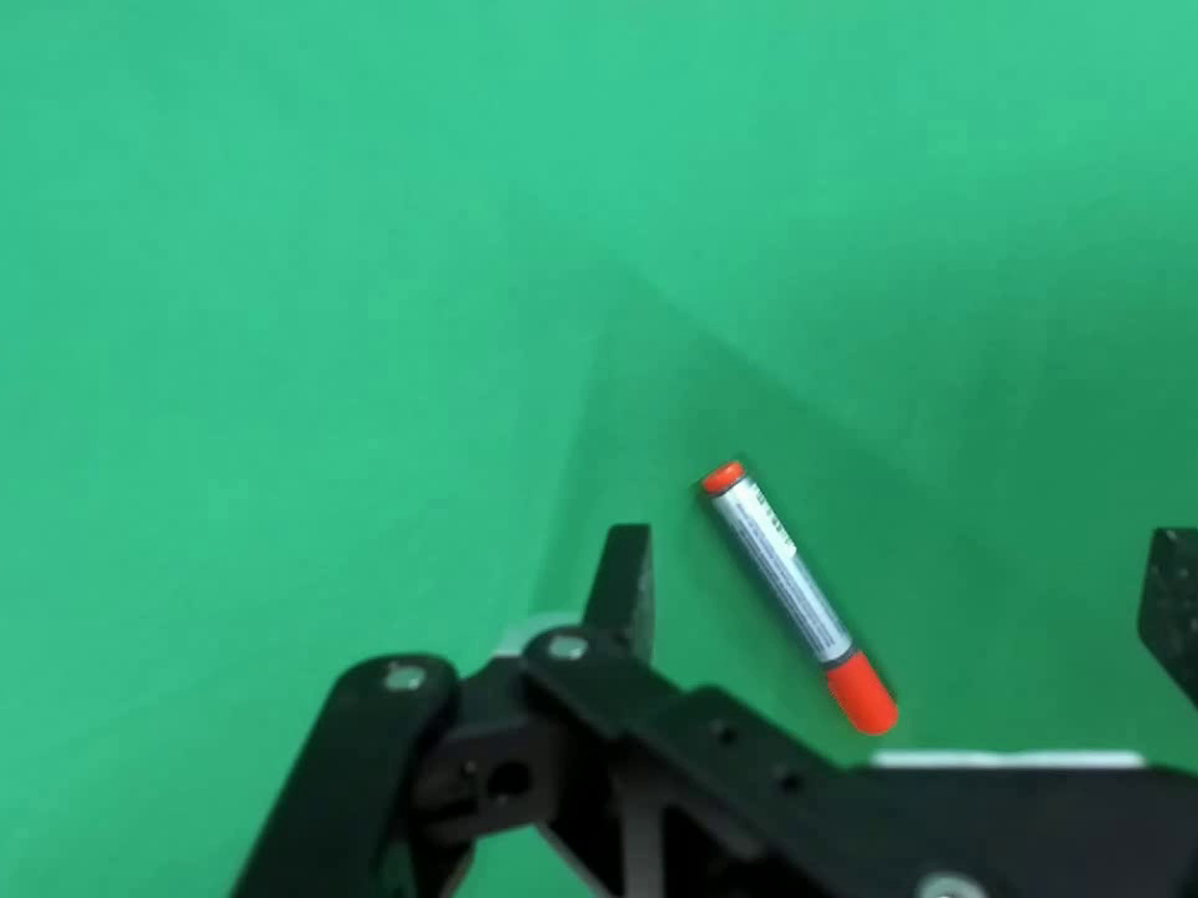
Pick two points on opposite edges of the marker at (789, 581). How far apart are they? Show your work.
Physical span ~ 12.7 cm
Opposite edges: (719, 467), (883, 731)
Span in pixels = sqrt((883 - 719)**2 + (731 - 467)**2) = 311 px
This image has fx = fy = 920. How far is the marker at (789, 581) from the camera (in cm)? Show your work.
Distance from the camera = focal length * physical span / span in pixels = 920 * 12.7 / 311 = 37.6 cm
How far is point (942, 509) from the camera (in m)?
0.38
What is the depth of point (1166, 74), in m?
0.38
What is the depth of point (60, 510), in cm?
33.0
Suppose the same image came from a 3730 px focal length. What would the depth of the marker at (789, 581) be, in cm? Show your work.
Distance from the camera = focal length * physical span / span in pixels = 3730 * 12.7 / 311 = 152.3 cm
